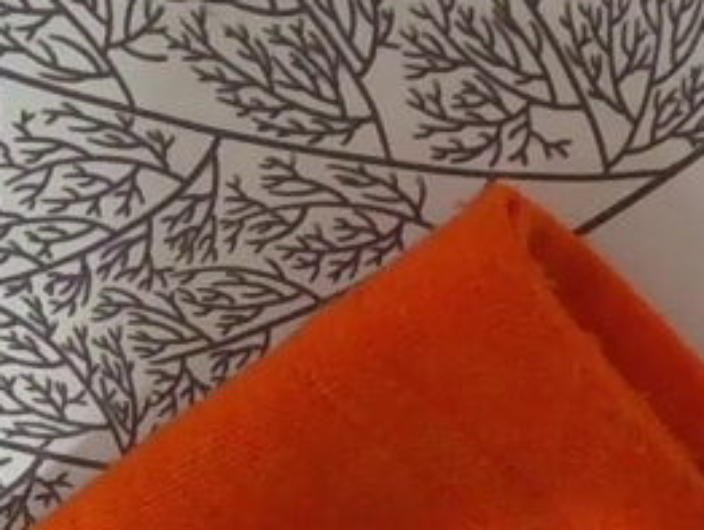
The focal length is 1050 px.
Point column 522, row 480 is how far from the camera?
around 8.8 centimeters
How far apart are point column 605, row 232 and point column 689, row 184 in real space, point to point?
around 0.8 centimeters
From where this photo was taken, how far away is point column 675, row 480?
around 8.4 centimeters
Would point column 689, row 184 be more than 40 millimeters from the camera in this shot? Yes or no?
yes
